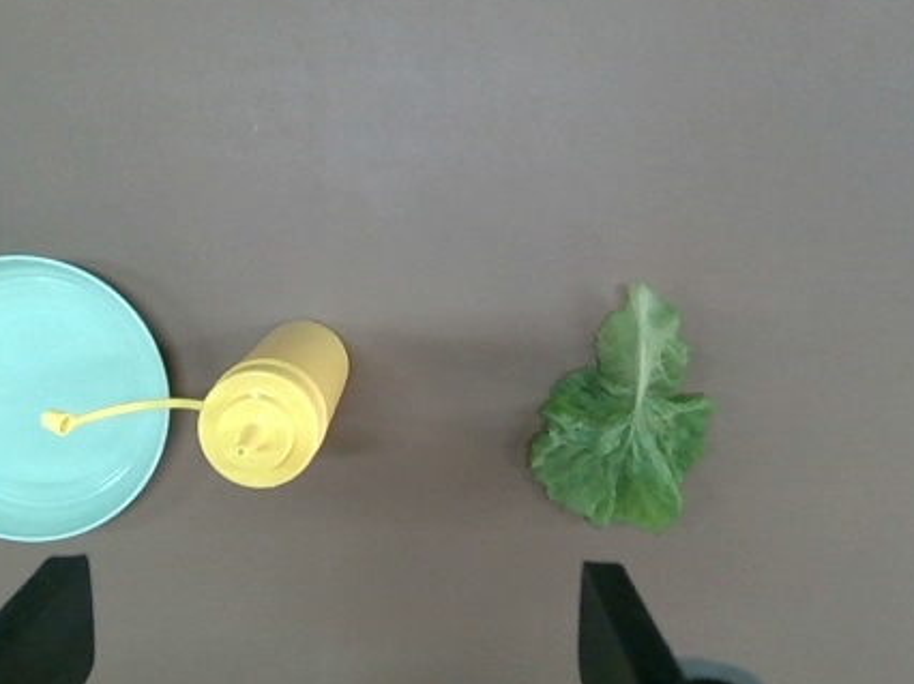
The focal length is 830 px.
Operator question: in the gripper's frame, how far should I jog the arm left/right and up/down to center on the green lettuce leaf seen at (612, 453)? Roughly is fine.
Right: 0.16 meters; down: 0.10 meters
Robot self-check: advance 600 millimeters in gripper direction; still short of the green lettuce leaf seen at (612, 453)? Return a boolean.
False
